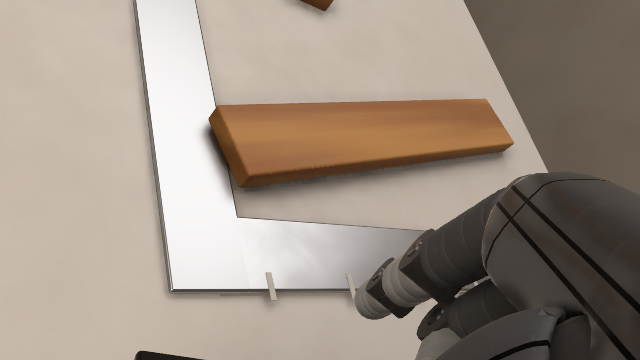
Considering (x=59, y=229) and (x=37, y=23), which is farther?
(x=37, y=23)

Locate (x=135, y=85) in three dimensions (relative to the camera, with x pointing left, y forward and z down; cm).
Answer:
(11.8, 39.3, -6.0)

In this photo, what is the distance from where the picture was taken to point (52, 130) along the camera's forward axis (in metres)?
0.342

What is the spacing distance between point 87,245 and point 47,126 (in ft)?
0.247

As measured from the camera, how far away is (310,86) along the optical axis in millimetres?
492

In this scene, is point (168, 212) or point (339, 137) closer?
point (168, 212)

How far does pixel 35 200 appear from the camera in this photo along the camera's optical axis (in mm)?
314

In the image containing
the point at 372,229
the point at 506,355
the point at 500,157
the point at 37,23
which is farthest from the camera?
the point at 500,157

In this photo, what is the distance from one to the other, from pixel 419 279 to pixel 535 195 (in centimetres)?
5.1

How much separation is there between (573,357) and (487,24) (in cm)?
236.2

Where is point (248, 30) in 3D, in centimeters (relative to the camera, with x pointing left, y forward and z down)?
(5.7, 48.8, -11.9)

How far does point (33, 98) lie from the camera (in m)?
0.346

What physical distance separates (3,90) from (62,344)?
5.82 inches

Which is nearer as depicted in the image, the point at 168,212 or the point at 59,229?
the point at 59,229

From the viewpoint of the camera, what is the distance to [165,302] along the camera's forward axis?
0.323 metres

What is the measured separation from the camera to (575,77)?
1958 mm

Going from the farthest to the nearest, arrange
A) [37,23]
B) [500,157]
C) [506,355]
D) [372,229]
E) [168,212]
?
1. [500,157]
2. [372,229]
3. [37,23]
4. [168,212]
5. [506,355]

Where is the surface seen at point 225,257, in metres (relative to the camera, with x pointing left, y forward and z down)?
(0.055, 0.354, 0.045)

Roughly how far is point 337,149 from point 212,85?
0.099 metres

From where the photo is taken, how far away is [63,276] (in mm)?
301

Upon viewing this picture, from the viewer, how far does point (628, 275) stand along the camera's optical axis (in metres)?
0.071

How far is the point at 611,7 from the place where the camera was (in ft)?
6.171

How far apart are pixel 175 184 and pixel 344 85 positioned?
0.206m
